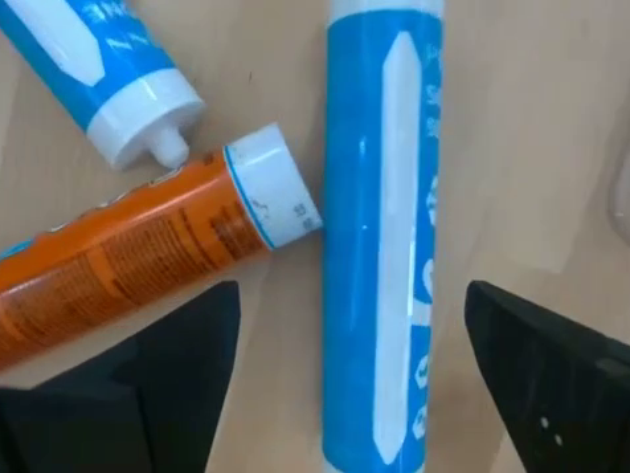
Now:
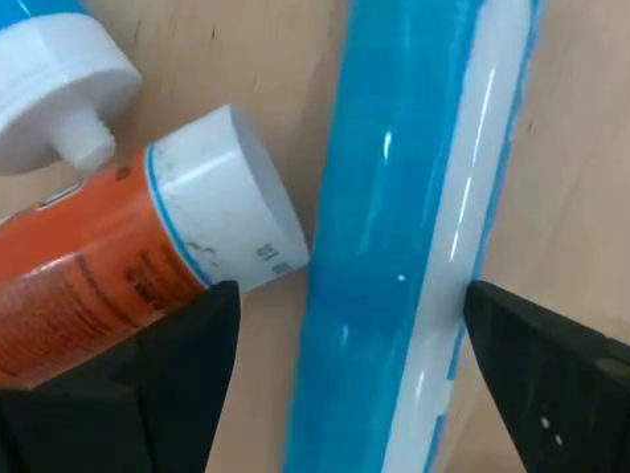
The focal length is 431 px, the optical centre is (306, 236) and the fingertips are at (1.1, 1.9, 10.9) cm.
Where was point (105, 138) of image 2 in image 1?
[184, 146]
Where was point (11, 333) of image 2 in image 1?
[132, 262]
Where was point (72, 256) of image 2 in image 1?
[176, 210]
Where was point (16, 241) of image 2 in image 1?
[137, 205]
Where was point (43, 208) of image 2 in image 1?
[153, 185]
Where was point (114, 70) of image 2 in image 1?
[191, 103]
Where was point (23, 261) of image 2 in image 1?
[143, 216]
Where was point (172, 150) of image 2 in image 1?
[241, 147]
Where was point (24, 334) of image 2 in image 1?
[140, 263]
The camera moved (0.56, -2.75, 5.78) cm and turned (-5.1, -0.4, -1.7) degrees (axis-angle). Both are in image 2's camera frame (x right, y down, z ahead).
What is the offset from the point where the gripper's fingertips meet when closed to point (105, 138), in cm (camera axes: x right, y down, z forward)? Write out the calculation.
In image 1: (184, 146)
Lens distortion: small
Without the rotation = (184, 146) rotated by (5.1, 0.4, 1.7) degrees = (188, 102)
Parallax in x = 188 − 105 = 83 px
Pixels from centre = 188 − 306 = -118 px
Depth = (focal length × move right − pixels from centre × move ahead) ÷ parallax = (431 × 0.56 − (-118) × 5.78) ÷ 83 = (241.36 − (-682.04)) ÷ 83 = 923.4 ÷ 83 = 11.1 cm
Right of the camera = (x − centre x) × depth ÷ focal length = (105 − 306) × 11.1 ÷ 431 = -5.2 cm
Down from the camera = (y − centre y) × depth ÷ focal length = (138 − 236) × 11.1 ÷ 431 = -2.5 cm
Offset = (right, down, depth) − fingertips = (-5.2, -2.5, 11.1) − (1.1, 1.9, 10.9) = (-6.3, -4.4, 0.2) cm
Would the fingertips close on that exact spot? no
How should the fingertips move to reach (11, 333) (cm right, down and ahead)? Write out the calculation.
In image 1: (132, 262)
Lens distortion: small
Without the rotation = (132, 262) rotated by (5.1, 0.4, 1.7) degrees = (136, 218)
Parallax in x = 136 − 11 = 125 px
Pixels from centre = 136 − 306 = -170 px
Depth = (focal length × move right − pixels from centre × move ahead) ÷ parallax = (431 × 0.56 − (-170) × 5.78) ÷ 125 = (241.36 − (-982.6)) ÷ 125 = 1223.96 ÷ 125 = 9.8 cm
Right of the camera = (x − centre x) × depth ÷ focal length = (11 − 306) × 9.8 ÷ 431 = -6.7 cm
Down from the camera = (y − centre y) × depth ÷ focal length = (333 − 236) × 9.8 ÷ 431 = 2.2 cm
Offset = (right, down, depth) − fingertips = (-6.7, 2.2, 9.8) − (1.1, 1.9, 10.9) = (-7.8, 0.3, -1.1) cm
Would the fingertips close on that exact spot? no
